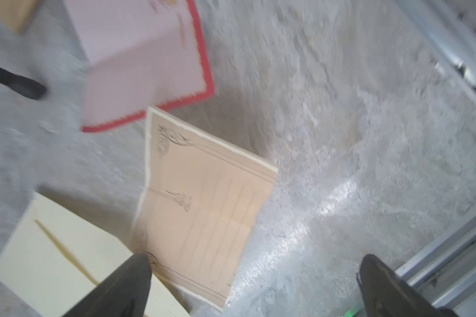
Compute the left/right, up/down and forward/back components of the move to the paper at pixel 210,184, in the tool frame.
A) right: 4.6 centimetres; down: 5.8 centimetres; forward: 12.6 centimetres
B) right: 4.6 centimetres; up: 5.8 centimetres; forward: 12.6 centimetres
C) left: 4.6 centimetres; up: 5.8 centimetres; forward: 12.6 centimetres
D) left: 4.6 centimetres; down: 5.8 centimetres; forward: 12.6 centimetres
D
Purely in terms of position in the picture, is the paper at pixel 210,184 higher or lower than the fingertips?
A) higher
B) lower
A
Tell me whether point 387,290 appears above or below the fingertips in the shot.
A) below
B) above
A
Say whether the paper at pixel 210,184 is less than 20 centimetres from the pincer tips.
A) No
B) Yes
B
